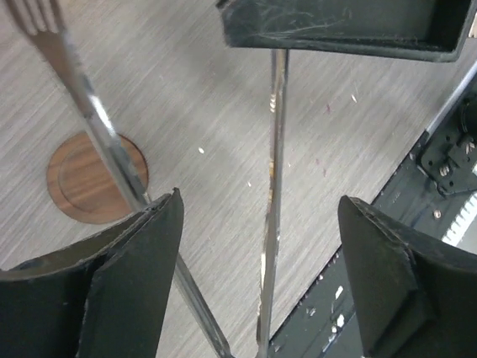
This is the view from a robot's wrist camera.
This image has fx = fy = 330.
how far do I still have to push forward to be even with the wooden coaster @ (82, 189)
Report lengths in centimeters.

roughly 9.8 centimeters

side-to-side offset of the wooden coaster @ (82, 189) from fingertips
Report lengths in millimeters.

left 173 millimeters

